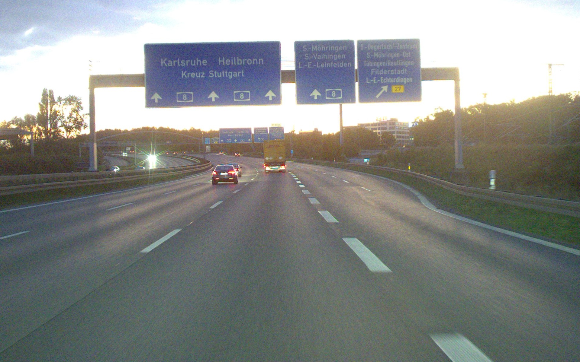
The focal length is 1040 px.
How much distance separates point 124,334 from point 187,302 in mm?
2262

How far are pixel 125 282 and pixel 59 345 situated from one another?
4707mm

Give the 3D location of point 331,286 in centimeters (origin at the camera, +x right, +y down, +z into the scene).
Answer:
(55, 138, 1312)

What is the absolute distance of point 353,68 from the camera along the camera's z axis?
68.5 metres

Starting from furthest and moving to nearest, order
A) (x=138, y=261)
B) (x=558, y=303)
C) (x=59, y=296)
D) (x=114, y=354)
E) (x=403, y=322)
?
1. (x=138, y=261)
2. (x=59, y=296)
3. (x=558, y=303)
4. (x=403, y=322)
5. (x=114, y=354)

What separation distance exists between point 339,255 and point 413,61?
5217 centimetres

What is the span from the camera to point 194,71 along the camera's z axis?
68388 millimetres

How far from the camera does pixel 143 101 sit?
68359 mm

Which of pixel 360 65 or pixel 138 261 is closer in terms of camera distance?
pixel 138 261

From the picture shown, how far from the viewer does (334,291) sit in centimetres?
1256

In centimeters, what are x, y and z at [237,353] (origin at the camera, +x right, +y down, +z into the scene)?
(-41, 144, 850)

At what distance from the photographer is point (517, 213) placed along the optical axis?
2699cm

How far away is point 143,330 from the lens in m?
9.69

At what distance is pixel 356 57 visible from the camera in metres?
68.5

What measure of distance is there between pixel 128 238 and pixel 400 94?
48481 millimetres

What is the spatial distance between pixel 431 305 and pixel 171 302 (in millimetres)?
2922

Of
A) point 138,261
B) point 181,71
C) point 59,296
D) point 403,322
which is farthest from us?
point 181,71

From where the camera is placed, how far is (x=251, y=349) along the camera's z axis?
342 inches

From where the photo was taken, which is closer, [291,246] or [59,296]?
[59,296]

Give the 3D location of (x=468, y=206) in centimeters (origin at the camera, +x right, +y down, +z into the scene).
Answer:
(592, 96, 3399)

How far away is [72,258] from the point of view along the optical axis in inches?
687

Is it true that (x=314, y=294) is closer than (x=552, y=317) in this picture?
No

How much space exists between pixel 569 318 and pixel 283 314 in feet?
9.44
